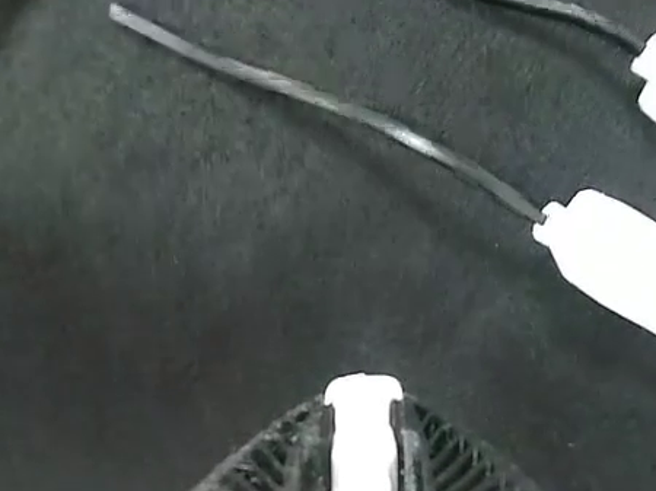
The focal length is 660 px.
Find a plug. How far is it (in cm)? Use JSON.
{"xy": [362, 477], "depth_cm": 12.0}
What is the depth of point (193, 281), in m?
0.189
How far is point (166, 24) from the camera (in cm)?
18.4
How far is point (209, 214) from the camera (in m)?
0.188
